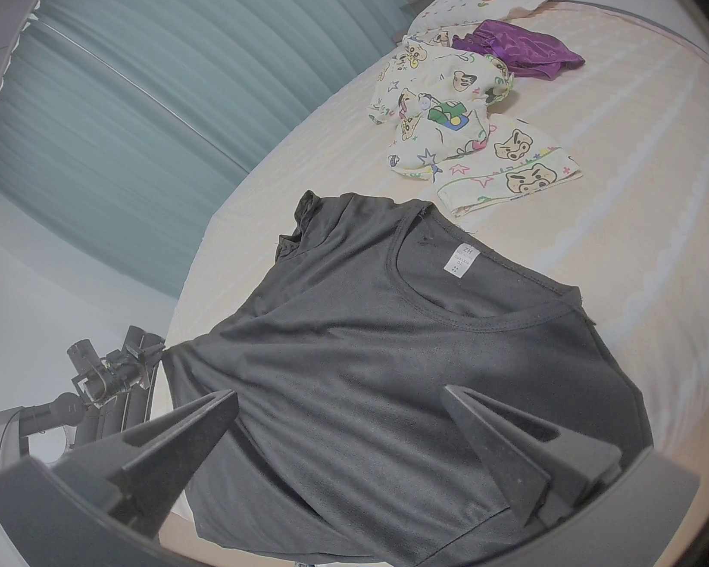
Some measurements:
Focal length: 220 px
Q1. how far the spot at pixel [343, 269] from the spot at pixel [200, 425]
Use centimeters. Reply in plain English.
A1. Straight-line distance, the spot at pixel [343, 269] to the spot at pixel [200, 425]: 22.1 centimeters.

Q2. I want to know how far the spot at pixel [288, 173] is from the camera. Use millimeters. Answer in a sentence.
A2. From the lens, the spot at pixel [288, 173] is about 617 millimeters away.

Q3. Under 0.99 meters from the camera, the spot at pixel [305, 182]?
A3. yes

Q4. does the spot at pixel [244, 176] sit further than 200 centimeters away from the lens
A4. no

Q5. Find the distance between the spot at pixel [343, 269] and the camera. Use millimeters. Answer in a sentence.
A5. The distance between the lens and the spot at pixel [343, 269] is 265 millimeters.

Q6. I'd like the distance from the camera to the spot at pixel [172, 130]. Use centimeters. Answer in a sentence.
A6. The spot at pixel [172, 130] has a depth from the camera of 98.0 centimeters.

